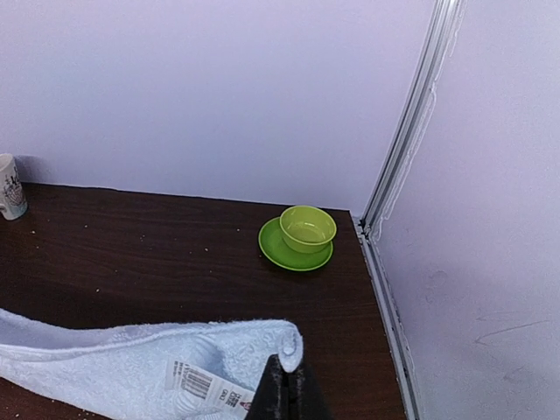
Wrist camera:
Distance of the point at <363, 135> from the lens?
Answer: 0.601 meters
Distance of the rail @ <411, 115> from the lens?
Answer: 0.545 meters
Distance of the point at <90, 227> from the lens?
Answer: 0.543 meters
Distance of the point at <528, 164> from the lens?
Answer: 0.277 meters
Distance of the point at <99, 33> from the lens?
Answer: 0.423 meters
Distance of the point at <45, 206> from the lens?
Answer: 0.559 meters
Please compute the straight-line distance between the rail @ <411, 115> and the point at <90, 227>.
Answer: 0.712 meters
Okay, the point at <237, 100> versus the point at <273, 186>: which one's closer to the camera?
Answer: the point at <237, 100>
